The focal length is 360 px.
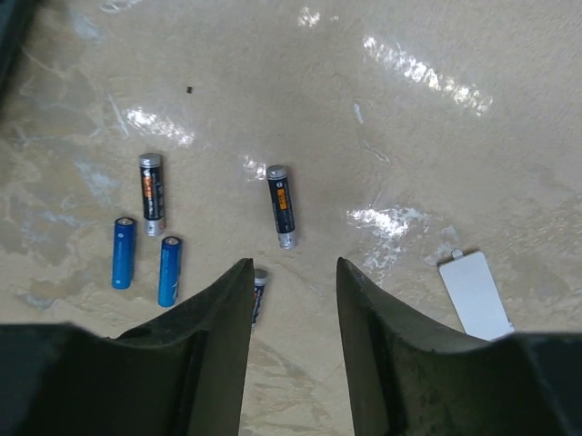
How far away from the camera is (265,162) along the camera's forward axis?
0.575 feet

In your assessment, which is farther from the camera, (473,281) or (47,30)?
(473,281)

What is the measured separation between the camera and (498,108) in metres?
0.157

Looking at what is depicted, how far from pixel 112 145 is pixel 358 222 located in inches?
5.12

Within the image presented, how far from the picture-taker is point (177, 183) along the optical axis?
18.3 centimetres

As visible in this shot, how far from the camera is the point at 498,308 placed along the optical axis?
0.654 feet

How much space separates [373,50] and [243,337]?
12.6cm

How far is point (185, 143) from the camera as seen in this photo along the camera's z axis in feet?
0.570

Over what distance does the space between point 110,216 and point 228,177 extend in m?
0.072

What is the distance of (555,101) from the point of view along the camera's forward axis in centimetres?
15.4

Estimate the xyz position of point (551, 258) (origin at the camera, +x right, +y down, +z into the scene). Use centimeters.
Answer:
(13.3, 1.8, 18.6)

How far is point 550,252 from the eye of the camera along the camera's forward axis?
185mm

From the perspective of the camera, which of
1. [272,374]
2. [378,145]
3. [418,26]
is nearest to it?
[418,26]

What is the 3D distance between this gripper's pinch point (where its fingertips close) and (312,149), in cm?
5.8

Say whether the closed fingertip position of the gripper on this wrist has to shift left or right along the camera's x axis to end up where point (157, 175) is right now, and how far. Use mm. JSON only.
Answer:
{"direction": "left", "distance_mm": 68}

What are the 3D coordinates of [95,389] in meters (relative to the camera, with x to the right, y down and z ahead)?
(-0.022, 0.018, 0.038)

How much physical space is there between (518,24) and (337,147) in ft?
0.288

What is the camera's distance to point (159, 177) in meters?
0.176

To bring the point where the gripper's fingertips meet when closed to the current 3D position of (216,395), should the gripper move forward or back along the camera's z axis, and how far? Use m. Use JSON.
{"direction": "back", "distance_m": 0.072}

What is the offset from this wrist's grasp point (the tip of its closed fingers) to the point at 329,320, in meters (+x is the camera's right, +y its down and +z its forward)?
(0.020, 0.040, 0.064)

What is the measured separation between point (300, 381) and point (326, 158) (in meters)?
0.152

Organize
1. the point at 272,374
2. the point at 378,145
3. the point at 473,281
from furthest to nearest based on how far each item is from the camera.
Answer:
1. the point at 272,374
2. the point at 473,281
3. the point at 378,145

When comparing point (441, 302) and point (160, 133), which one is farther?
point (441, 302)

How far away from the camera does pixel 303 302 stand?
0.209 metres

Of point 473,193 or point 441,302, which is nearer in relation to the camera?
point 473,193

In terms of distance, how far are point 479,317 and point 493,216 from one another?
0.204ft

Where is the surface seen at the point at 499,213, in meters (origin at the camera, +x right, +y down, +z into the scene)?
(0.101, -0.005, 0.178)
